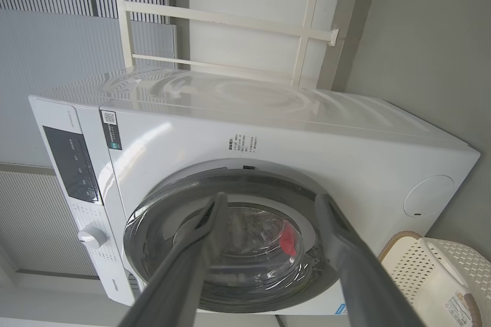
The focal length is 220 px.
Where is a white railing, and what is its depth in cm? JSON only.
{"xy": [202, 16], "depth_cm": 87.0}
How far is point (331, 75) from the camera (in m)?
1.009
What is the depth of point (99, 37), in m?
0.882
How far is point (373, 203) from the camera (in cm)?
45.1
